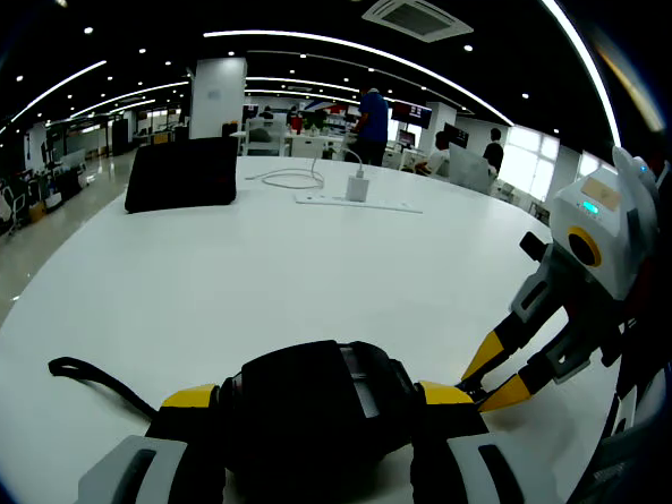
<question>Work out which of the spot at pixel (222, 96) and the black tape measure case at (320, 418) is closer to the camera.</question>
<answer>black tape measure case at (320, 418)</answer>
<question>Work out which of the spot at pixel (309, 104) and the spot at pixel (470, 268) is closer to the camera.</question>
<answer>spot at pixel (470, 268)</answer>
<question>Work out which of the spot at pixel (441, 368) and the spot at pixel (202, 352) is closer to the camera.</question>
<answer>spot at pixel (202, 352)</answer>
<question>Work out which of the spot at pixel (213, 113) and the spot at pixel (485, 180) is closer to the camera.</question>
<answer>spot at pixel (485, 180)</answer>
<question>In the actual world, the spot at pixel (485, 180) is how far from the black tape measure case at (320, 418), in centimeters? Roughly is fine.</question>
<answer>196</answer>
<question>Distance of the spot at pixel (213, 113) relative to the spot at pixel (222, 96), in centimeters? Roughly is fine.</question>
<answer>46</answer>
